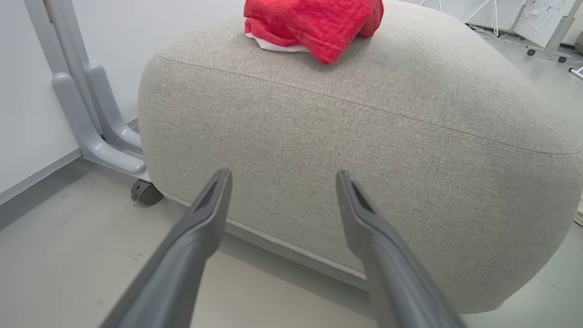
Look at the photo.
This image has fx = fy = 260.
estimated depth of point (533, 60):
1.841 m.
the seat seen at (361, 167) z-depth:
0.256 m.
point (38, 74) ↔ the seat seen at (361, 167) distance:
0.531 m.
